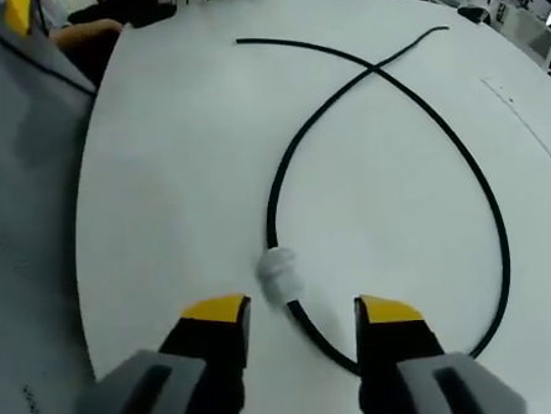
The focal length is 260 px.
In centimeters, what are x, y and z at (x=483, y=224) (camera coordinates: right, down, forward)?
(17.6, 2.0, 17.0)

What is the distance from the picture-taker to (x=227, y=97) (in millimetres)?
246

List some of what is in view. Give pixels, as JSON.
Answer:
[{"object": "small white cable gland", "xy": [279, 274]}]

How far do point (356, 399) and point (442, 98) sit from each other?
0.331 m

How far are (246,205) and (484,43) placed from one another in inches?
29.14

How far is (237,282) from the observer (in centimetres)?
15.7

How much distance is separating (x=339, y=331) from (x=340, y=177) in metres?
0.114

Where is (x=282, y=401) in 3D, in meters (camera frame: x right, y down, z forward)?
(0.000, 0.113, 0.120)

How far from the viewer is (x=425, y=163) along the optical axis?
7.97 inches

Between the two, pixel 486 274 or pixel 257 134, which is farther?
pixel 257 134

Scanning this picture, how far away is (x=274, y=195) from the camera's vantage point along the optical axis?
17.9 centimetres

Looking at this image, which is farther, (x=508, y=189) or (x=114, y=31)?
(x=114, y=31)

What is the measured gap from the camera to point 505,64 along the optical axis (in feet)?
1.180

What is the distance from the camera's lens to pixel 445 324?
5.32 inches

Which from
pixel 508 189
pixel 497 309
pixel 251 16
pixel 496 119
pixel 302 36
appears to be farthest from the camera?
pixel 251 16

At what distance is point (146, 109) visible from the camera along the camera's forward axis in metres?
0.241

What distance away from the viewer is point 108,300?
0.146 meters

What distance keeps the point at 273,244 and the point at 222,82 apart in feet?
0.641
